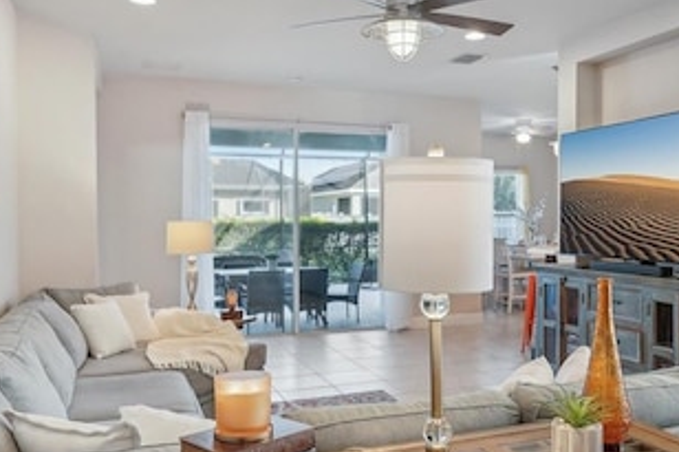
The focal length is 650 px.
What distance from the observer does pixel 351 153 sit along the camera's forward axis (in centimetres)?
794

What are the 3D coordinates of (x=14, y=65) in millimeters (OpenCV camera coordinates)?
(-2258, -1122, 4785)

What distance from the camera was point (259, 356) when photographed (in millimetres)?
4137

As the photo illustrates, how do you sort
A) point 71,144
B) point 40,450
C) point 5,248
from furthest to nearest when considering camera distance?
point 71,144 → point 5,248 → point 40,450

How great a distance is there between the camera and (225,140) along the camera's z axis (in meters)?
7.47

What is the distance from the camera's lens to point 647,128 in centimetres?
432

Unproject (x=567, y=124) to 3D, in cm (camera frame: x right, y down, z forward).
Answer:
(193, -85, 537)

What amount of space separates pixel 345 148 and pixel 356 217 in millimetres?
835

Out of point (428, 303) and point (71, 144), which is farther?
point (71, 144)

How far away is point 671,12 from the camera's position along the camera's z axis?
4316 mm

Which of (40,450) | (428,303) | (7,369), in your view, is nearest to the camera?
(428,303)

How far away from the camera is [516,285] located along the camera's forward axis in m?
9.33

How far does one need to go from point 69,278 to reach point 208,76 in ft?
9.10

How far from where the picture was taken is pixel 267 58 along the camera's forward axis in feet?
20.1

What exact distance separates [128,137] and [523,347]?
14.8 feet

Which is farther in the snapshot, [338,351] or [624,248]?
[338,351]

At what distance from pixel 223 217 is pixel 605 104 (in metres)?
4.19

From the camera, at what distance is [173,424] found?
171cm

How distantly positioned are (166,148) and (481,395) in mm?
5822

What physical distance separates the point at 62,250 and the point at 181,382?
7.15 ft

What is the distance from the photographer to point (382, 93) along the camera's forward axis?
25.7 ft

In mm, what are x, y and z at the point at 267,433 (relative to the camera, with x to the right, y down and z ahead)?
(-126, 374, 1183)

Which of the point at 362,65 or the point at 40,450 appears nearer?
the point at 40,450
